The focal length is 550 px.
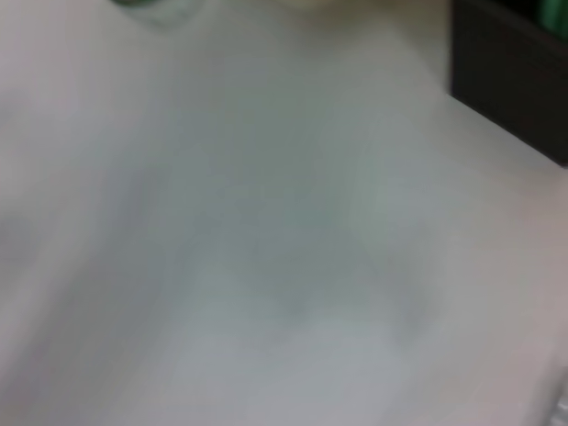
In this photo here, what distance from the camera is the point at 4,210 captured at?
0.350 m

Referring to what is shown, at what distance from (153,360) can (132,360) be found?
0.042ft

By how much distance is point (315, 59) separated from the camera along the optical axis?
312 mm

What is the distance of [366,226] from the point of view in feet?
0.939

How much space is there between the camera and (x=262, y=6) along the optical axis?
0.328m

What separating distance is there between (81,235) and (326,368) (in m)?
0.163

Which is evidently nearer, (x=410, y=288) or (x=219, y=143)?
(x=410, y=288)

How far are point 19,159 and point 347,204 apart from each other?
21.1 centimetres

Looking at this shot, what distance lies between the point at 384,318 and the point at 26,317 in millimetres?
208

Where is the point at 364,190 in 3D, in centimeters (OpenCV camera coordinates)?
(4.2, -1.2, 29.0)

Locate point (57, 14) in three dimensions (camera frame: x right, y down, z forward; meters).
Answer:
(-0.149, -0.131, 0.372)

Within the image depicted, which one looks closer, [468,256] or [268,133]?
[468,256]

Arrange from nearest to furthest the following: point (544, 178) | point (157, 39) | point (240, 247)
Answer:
point (544, 178)
point (240, 247)
point (157, 39)

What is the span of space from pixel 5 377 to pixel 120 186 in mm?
128

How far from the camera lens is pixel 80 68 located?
0.356 m

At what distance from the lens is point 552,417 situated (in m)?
0.250

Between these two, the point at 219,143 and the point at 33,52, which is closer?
the point at 219,143

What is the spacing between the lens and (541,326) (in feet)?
0.842

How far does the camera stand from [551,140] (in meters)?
0.249

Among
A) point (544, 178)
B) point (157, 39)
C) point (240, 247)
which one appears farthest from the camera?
point (157, 39)

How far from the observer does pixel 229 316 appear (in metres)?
0.297

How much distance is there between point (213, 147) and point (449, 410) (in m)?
0.185

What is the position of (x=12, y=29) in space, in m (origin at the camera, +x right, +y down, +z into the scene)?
(-0.183, -0.123, 0.379)
